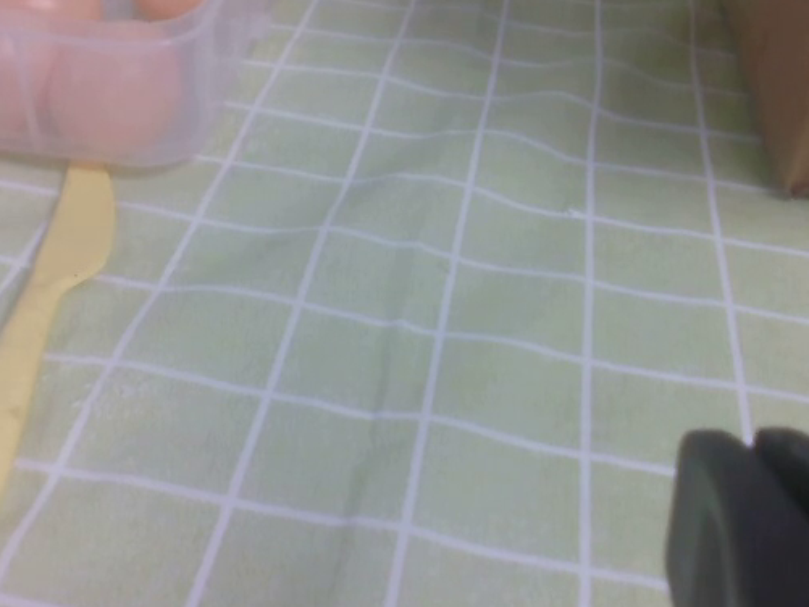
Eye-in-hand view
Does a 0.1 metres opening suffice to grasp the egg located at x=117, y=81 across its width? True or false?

True

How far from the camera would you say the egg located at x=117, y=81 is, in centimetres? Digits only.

33.7

